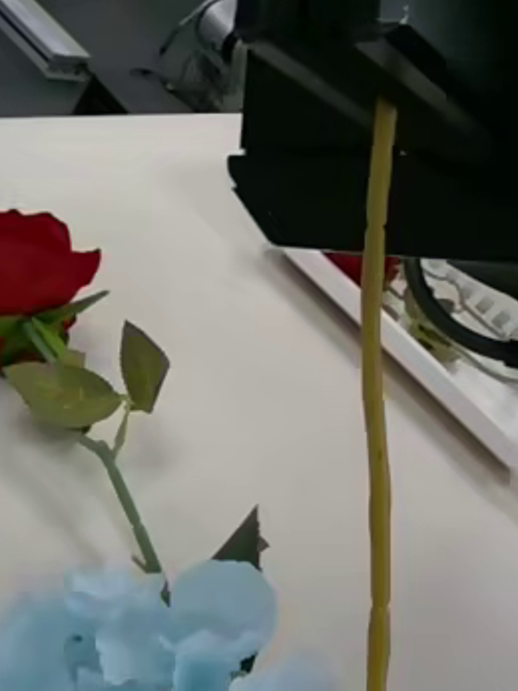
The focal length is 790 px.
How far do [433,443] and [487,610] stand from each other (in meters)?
0.157

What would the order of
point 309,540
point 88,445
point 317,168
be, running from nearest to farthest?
1. point 317,168
2. point 88,445
3. point 309,540

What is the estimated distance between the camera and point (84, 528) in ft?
1.303

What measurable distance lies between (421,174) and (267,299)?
0.535 metres

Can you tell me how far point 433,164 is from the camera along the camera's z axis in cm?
13.7

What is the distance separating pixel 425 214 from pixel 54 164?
54.2cm

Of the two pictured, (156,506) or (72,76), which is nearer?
(156,506)

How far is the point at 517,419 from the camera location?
770 mm

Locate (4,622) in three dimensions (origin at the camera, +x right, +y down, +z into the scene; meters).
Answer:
(-0.087, 0.095, 0.279)

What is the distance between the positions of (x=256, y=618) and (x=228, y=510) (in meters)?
0.219

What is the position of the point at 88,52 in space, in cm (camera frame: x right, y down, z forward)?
(-60.3, -103.7, 269.4)

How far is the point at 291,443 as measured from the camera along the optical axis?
1.796 ft

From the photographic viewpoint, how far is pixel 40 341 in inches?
16.53

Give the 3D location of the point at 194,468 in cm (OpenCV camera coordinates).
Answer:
(-3.8, 7.2, 47.2)

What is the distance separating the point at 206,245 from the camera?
2.225ft

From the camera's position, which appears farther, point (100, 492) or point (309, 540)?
point (309, 540)

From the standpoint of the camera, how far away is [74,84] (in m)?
2.664

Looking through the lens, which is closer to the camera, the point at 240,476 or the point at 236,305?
the point at 240,476

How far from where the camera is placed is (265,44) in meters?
0.091

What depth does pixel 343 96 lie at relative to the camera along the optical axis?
0.342ft

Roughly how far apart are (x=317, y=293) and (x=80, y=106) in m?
1.930

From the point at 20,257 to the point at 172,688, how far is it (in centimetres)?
25.1

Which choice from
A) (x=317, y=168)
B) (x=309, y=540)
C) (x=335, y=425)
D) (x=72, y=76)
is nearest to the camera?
(x=317, y=168)
